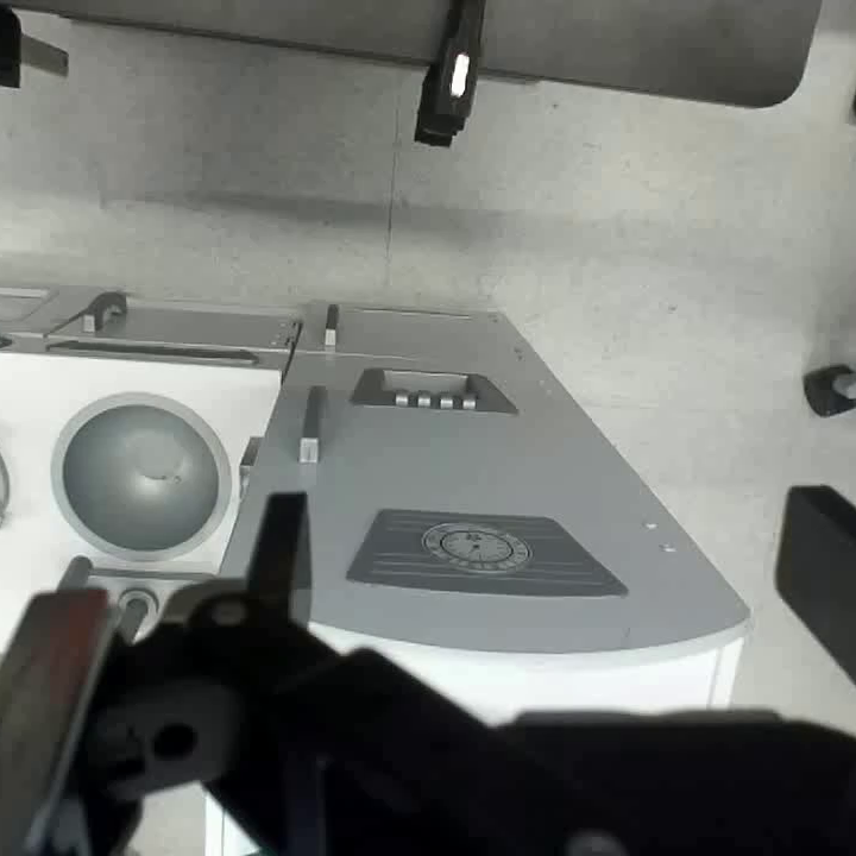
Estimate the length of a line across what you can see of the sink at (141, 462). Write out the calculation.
True size ≈ 15.5 cm
Edge pixels: (141, 395), (141, 556)
Apparent size = 556 − 395 = 161 px
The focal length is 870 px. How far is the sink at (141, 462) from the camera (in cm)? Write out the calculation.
Distance from the camera = focal length × true size ÷ apparent size = 870 × 15.5 ÷ 161 = 83.8 cm
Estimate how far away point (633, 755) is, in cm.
9.1
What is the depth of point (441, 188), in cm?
120.5
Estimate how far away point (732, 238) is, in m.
1.229
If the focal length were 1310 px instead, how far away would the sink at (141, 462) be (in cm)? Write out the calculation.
Distance from the camera = focal length × true size ÷ apparent size = 1310 × 15.5 ÷ 161 = 126.1 cm
